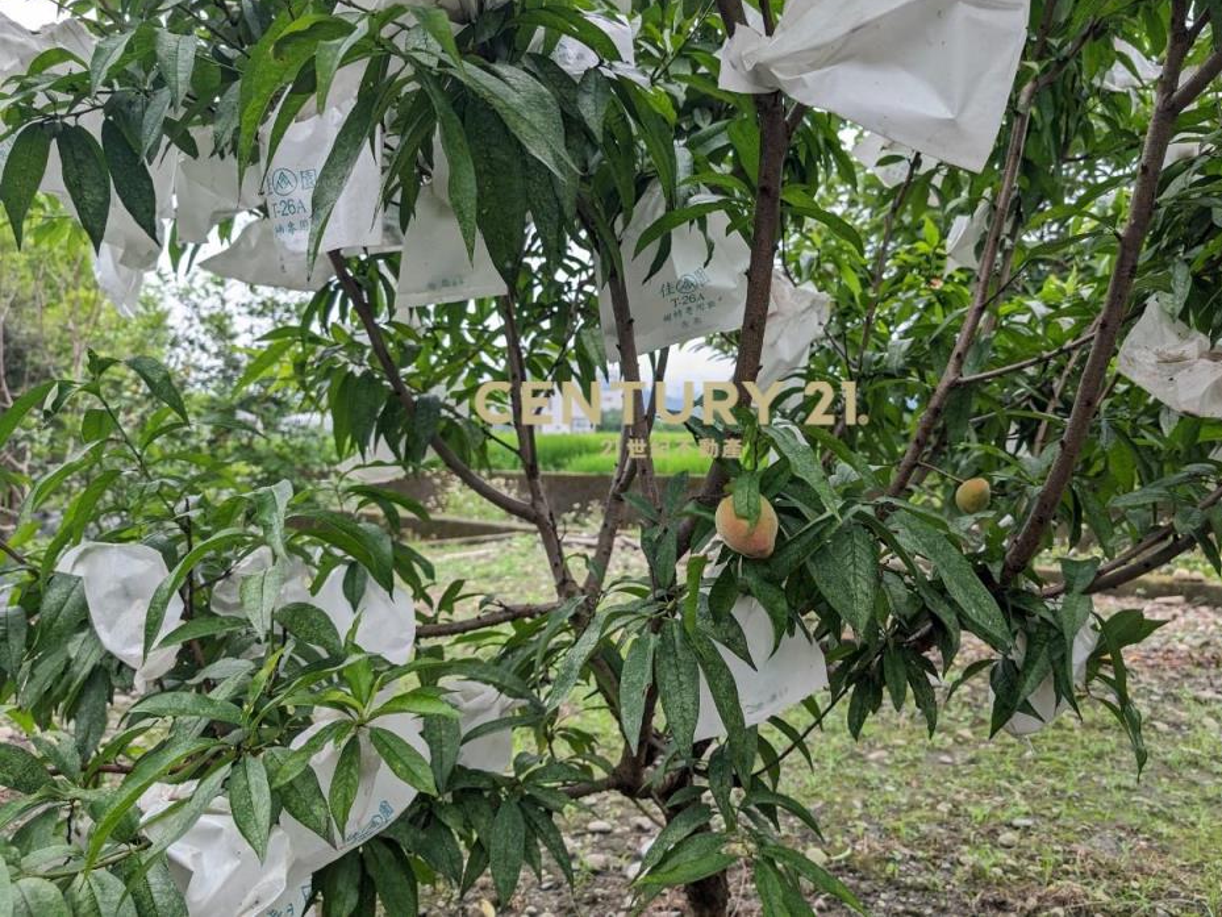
Input: How far is the thin branch at pixel (532, 455) from where the picture was taken in cm? Don't use digits.
Output: Two hundred six centimetres.
Input: Distance from camera: which is greater, pixel (495, 9) or the white paper fruit bag at pixel (678, 280)?
Output: The white paper fruit bag at pixel (678, 280).
Input: does the green leaf at pixel (458, 170) sit closer to the lens than pixel (914, 294) does
Write 1 for yes and 0 for no.
Output: 1
Input: Report the point-to-point distance between the green leaf at pixel (458, 170) and the thin branch at pixel (532, 455). Use cm. Don't use digits.
Output: Ninety-four centimetres.
Input: Find the distance between pixel (88, 721) and the camera. Use cm. Don't use digits.
Output: One hundred sixty-seven centimetres.
Input: Give the depth of pixel (888, 99) relative to the camera. Use cm. Don't use digits.
Output: One hundred twenty-five centimetres.
Input: I'd like to know the distance between the white paper fruit bag at pixel (678, 280) and pixel (495, 9). Use cm. Don't use digits.
Output: Forty-three centimetres.
Input: I'd like to know the distance between pixel (88, 721) and pixel (888, 99). Use cm. Don't use digits.
Output: One hundred eighteen centimetres.
